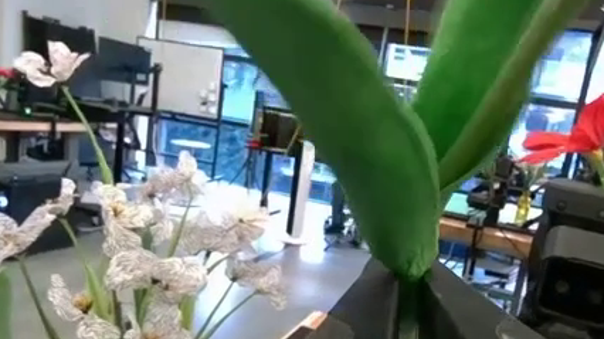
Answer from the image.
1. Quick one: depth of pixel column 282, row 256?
I'd say 142.0 in.
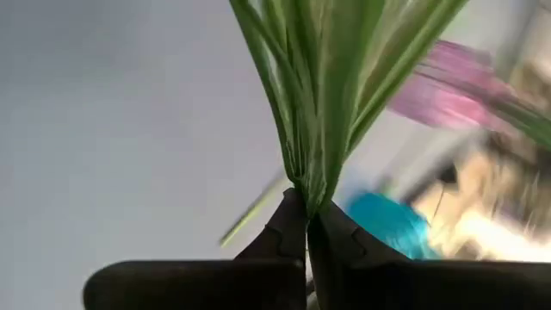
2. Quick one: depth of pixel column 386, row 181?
I'd say 19.7 in.
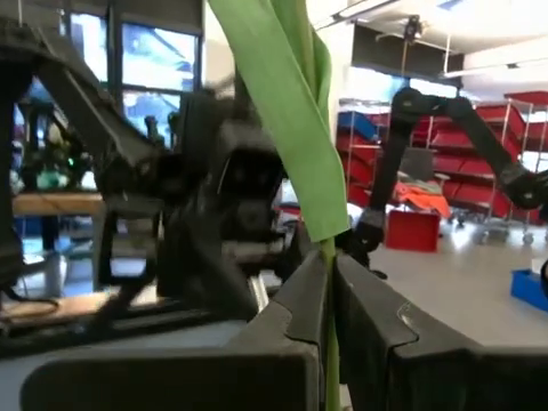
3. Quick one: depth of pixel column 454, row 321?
I'd say 96.0 in.
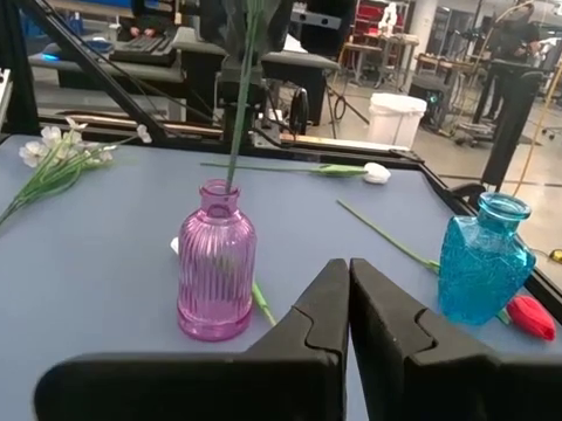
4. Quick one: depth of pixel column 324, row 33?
I'd say 13.1 in.
